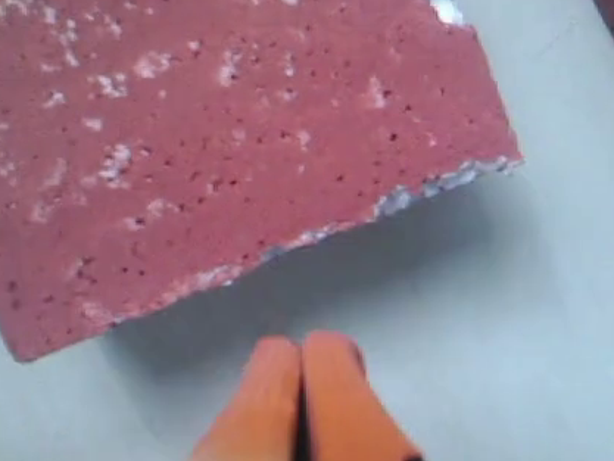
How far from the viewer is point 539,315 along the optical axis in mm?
203

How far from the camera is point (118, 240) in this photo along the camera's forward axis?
0.153m

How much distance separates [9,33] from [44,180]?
0.032 m

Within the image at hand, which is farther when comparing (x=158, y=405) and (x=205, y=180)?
(x=158, y=405)

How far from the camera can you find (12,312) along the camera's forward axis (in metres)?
0.154

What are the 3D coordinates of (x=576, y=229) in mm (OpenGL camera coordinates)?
(74, 0, -201)

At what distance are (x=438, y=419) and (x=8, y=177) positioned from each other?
0.423 feet

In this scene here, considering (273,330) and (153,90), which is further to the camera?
(273,330)

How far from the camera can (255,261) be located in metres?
0.153

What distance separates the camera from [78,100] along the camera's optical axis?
0.153 m

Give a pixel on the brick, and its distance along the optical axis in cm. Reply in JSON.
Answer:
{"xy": [180, 81], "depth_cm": 15.3}

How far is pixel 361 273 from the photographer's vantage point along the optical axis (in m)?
0.203

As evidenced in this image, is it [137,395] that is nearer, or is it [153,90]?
[153,90]

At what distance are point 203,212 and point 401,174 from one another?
0.139 ft

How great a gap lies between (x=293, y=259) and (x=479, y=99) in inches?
2.96

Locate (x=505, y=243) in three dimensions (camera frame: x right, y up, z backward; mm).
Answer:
(55, -4, -202)

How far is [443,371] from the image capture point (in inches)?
8.05

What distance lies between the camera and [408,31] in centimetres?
14.8
